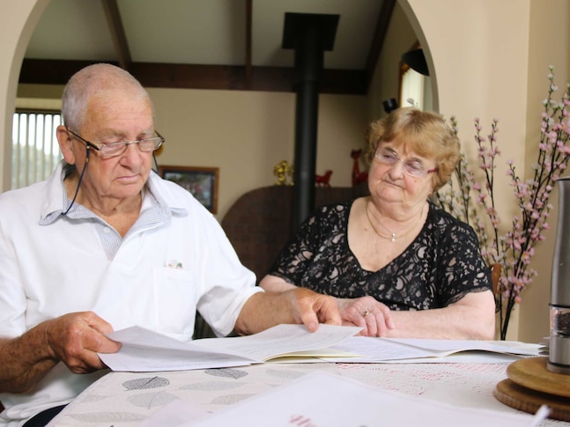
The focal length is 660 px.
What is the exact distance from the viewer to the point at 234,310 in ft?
5.07

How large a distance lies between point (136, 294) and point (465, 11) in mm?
2052

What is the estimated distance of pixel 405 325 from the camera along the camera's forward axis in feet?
5.25

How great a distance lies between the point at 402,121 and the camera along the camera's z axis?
2012mm

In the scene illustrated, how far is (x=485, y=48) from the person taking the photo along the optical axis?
281cm

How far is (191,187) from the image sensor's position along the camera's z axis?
23.1 feet

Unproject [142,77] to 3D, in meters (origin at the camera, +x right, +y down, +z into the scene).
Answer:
(-1.50, -1.43, 6.96)

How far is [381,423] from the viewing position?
52 centimetres

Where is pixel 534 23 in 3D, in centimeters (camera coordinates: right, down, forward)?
(102, -78, 275)

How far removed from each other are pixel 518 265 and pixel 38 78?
589 cm

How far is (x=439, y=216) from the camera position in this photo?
79.9 inches

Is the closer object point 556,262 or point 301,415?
point 301,415

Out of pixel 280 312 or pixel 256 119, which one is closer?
pixel 280 312

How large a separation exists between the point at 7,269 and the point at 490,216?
195 cm

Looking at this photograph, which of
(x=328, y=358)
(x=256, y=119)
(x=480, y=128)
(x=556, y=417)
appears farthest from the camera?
(x=256, y=119)

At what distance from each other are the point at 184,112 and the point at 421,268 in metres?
5.48

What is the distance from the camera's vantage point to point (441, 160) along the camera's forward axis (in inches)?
79.6

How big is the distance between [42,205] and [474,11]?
2.11 metres

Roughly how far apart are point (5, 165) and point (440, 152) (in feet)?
6.00

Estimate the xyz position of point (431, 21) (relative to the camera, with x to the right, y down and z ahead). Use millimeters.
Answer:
(620, -814, 2831)

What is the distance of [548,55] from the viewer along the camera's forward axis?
8.55 ft

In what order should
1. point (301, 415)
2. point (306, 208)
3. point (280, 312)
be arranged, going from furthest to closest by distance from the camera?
point (306, 208)
point (280, 312)
point (301, 415)

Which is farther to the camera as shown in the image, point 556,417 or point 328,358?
point 328,358
